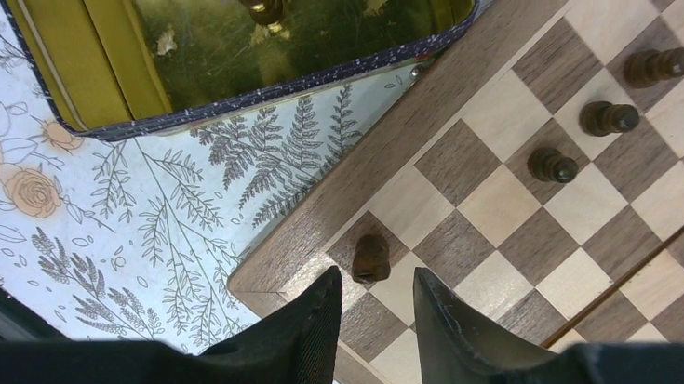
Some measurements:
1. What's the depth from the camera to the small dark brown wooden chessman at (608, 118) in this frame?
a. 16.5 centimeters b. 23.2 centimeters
a. 16.5 centimeters
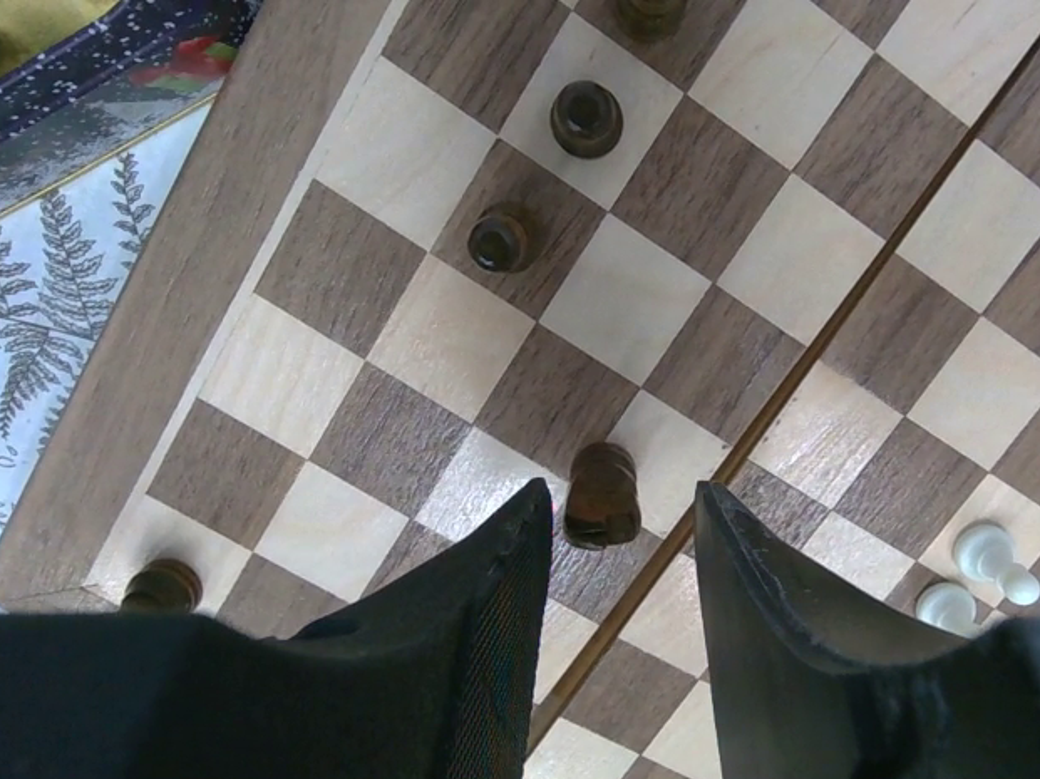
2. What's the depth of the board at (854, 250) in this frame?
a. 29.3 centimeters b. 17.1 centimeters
b. 17.1 centimeters
